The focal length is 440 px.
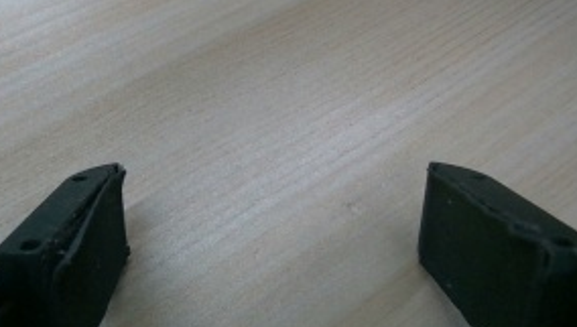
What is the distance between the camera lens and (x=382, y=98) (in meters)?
0.129

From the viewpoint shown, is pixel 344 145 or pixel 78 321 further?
pixel 344 145

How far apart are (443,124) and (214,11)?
2.99 inches

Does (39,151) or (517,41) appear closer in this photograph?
(39,151)

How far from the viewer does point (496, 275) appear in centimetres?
7.0

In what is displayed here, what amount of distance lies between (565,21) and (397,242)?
97 millimetres

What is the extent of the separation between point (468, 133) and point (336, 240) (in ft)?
0.164

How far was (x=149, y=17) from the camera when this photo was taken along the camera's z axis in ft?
0.431

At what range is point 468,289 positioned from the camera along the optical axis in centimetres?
7.8

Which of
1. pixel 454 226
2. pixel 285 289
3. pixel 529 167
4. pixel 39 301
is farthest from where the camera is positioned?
pixel 529 167

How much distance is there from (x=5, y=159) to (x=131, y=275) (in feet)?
0.152

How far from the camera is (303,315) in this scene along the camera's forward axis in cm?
10.2

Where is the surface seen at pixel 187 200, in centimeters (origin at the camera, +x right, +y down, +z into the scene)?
(-2.5, 0.9, 10.9)

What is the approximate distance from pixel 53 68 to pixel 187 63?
1.52 inches

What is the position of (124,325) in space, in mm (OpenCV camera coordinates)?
(-37, 36, 95)

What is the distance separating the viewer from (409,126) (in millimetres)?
126

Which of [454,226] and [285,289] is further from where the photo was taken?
[285,289]

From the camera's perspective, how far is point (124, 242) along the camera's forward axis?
0.100m

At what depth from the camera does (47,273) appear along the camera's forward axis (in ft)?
0.196

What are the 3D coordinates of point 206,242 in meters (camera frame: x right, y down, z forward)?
(-0.020, 0.019, 0.106)

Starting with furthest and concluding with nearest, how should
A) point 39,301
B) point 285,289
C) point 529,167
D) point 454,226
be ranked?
point 529,167 → point 285,289 → point 454,226 → point 39,301

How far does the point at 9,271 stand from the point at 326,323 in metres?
0.068

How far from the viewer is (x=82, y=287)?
0.068 m
